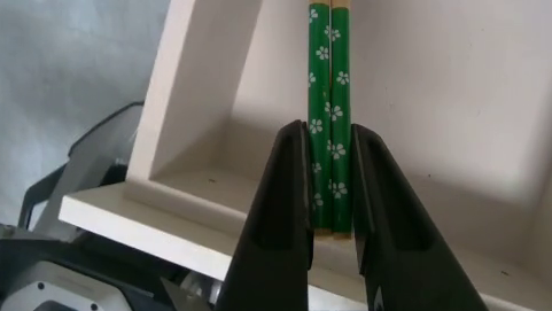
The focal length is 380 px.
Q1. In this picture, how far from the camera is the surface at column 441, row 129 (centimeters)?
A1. ~37.4 centimeters

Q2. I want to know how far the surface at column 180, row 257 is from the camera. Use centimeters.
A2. ~24.3 centimeters

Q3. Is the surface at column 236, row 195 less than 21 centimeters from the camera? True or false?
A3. false

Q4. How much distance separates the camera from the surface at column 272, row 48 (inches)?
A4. ~15.6 inches

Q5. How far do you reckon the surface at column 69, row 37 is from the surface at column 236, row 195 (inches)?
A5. ~30.2 inches

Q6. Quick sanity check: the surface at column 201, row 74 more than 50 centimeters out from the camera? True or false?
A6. false

